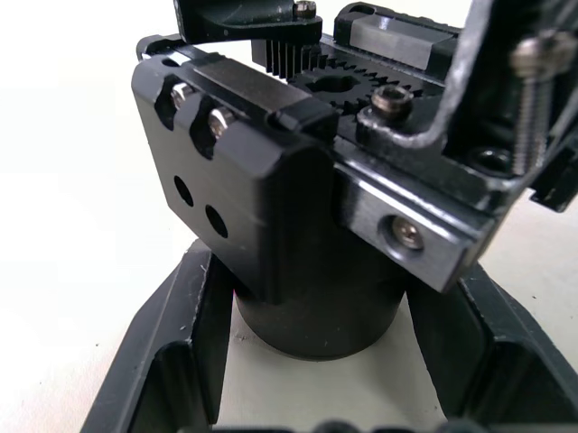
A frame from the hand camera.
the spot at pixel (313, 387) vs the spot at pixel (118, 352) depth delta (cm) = 2.7
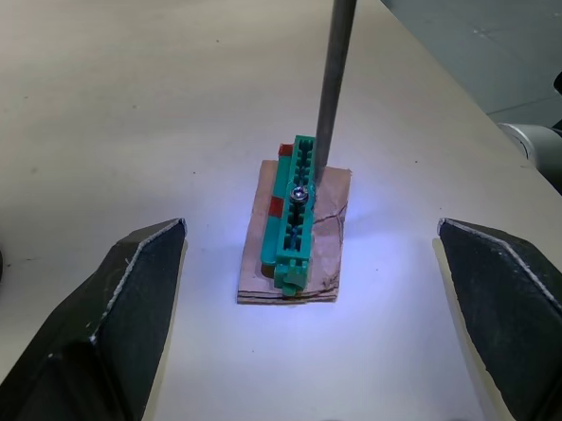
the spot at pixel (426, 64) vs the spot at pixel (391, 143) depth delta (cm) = 2.8
